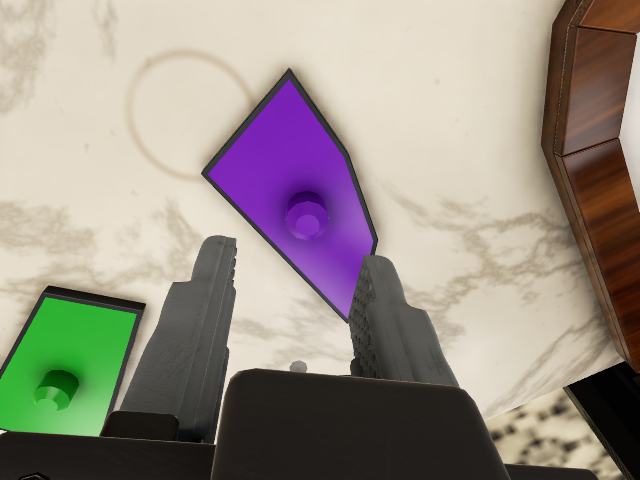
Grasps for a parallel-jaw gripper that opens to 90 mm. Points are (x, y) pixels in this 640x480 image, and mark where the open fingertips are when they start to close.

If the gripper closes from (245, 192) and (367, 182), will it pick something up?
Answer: No

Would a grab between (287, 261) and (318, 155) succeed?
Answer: Yes

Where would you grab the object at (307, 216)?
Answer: [[266, 215], [348, 209]]

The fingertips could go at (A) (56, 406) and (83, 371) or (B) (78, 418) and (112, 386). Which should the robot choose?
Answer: A

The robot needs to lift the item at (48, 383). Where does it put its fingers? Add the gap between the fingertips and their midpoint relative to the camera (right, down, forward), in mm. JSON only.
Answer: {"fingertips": [[8, 359], [107, 408]], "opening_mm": 67, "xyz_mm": [-164, 92, 284]}

